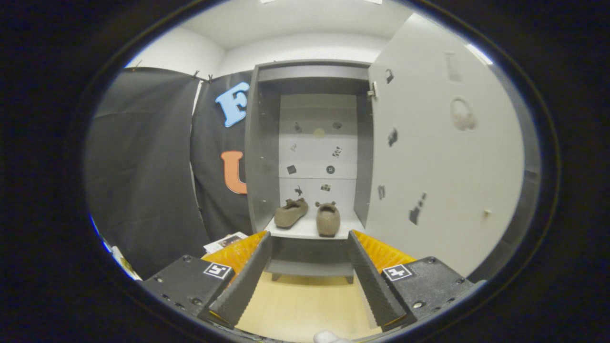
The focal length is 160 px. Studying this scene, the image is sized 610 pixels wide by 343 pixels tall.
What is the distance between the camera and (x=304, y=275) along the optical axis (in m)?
0.465

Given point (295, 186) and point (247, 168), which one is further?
point (295, 186)

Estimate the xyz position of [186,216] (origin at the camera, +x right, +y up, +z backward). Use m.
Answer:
(-0.848, -0.302, -0.792)

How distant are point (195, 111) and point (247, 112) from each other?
0.905m

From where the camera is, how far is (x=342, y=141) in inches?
26.44

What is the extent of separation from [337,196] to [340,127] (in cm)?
36.3

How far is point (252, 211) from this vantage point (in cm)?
42.6

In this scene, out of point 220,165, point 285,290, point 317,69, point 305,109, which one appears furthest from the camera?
point 220,165

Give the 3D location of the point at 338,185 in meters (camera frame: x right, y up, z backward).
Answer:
(0.127, -0.041, -0.698)

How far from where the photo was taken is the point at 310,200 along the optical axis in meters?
0.716

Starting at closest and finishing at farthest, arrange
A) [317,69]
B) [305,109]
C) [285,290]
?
[317,69], [285,290], [305,109]

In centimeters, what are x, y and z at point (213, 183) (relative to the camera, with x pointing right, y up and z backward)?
(-63.7, -4.1, -88.8)

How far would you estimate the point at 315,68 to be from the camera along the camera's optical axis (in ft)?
1.289

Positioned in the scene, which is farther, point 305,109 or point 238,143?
point 238,143

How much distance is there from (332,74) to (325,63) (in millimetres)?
58

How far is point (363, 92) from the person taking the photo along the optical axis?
50.3 cm

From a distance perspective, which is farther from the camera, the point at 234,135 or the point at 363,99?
the point at 234,135

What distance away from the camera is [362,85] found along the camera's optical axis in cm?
46.6

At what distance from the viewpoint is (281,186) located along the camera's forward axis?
2.343ft

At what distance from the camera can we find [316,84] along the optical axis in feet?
1.594

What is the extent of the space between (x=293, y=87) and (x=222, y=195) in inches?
32.47

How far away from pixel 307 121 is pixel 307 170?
0.259m

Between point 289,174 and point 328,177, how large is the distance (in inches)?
6.95
